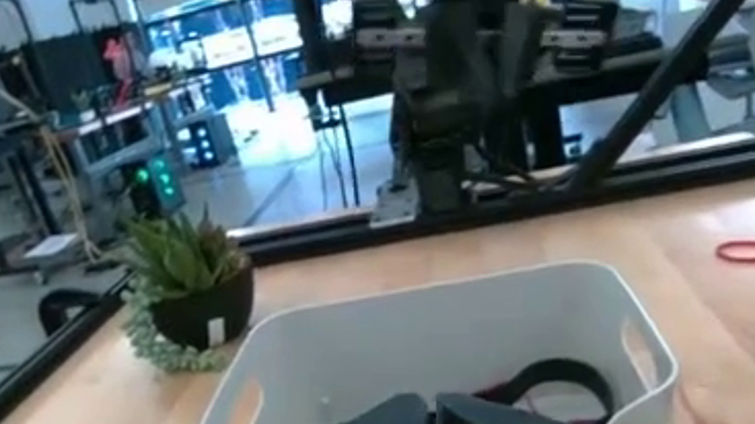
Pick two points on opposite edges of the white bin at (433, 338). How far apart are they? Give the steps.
Physical span: about 20.3 cm
Opposite edges: (220, 383), (667, 347)
Span in the image = sqrt((667 - 220)^2 + (383 - 347)^2) = 448 px
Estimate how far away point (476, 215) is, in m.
0.69
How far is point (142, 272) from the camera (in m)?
0.53
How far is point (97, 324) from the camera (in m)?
0.68
